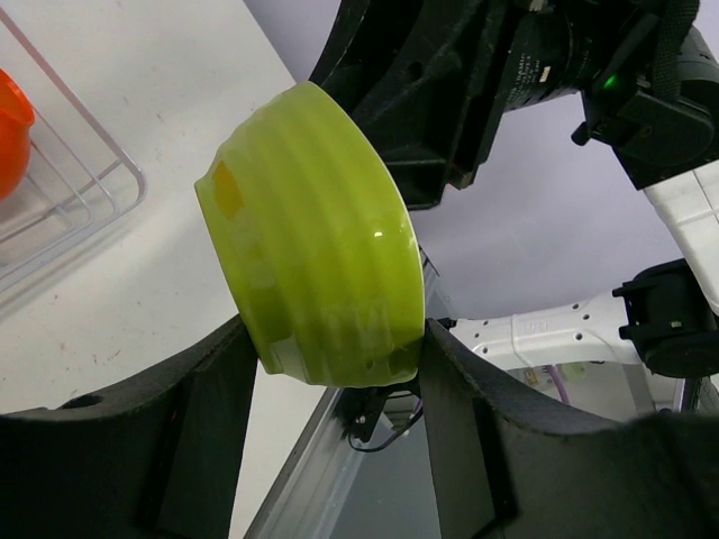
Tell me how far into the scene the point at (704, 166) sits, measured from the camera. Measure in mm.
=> 256
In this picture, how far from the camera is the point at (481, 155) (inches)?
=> 8.0
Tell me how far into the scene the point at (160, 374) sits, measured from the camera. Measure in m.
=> 0.092
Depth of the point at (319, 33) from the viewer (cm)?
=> 66.1
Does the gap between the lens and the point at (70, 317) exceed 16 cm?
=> Yes.
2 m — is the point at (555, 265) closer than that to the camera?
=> Yes.
